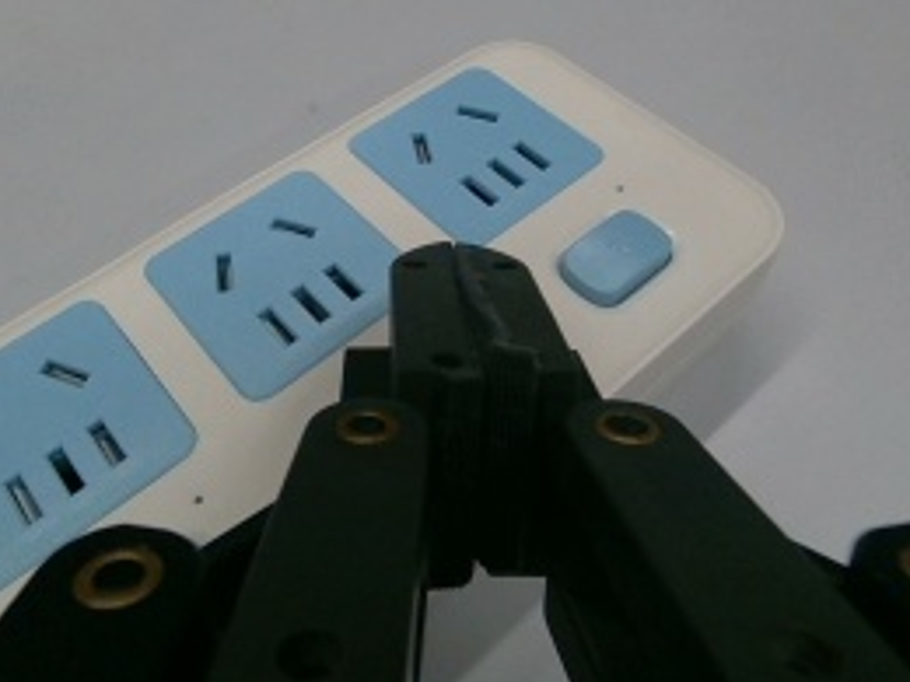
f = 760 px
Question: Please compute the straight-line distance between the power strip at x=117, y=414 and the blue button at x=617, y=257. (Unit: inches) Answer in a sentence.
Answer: The power strip at x=117, y=414 and the blue button at x=617, y=257 sit about 3.1 in from each other.

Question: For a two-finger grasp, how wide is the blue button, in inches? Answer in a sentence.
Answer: The width of the blue button is 0.5 in.

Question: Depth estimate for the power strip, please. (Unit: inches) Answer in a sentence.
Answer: In this image, the depth of the power strip is roughly 4.2 in.

